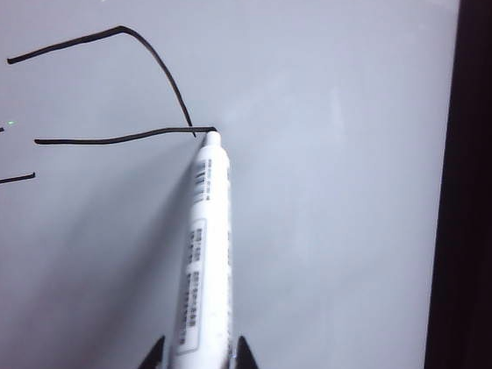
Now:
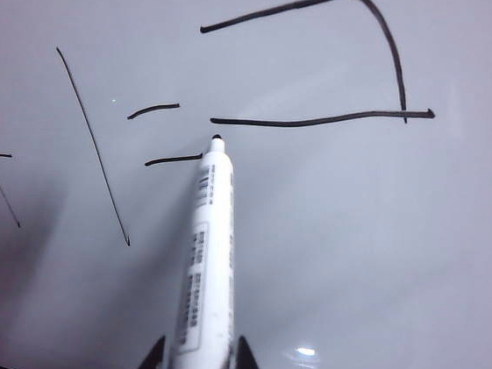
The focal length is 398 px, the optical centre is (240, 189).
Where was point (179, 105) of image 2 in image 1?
[3, 129]
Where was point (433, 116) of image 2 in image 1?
[216, 130]
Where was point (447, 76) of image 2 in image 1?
[214, 97]
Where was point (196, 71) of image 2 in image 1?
[11, 97]
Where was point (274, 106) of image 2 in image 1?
[87, 126]
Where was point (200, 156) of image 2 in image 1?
[33, 175]
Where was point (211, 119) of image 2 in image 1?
[35, 140]
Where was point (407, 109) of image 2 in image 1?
[193, 125]
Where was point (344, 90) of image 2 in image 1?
[140, 111]
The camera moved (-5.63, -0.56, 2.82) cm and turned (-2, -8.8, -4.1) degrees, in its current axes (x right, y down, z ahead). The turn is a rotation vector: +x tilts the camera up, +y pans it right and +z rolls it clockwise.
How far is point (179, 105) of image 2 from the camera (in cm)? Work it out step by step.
In image 1: (3, 129)
Lens distortion: small
With the camera's turn undone = (3, 129) rotated by (2, 8.8, 4.1) degrees = (83, 106)
Disparity in x = 83 - 179 = -96 px
Pixels from centre = 83 - 240 = -157 px
Depth = (focal length * move right - pixels from centre * move ahead) / disparity = (398 * (-5.63) - (-157) * 2.82) / (-96) = (-2240.74 - (-442.74)) / (-96) = -1798 / (-96) = 18.7 cm
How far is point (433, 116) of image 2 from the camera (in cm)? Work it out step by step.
In image 1: (216, 130)
Lens distortion: small
With the camera's turn undone = (216, 130) rotated by (2, 8.8, 4.1) degrees = (282, 116)
Disparity in x = 282 - 433 = -151 px
Pixels from centre = 282 - 240 = 42 px
Depth = (focal length * move right - pixels from centre * move ahead) / disparity = (398 * (-5.63) - 42 * 2.82) / (-151) = (-2240.74 - 118.44) / (-151) = -2359.18 / (-151) = 15.6 cm
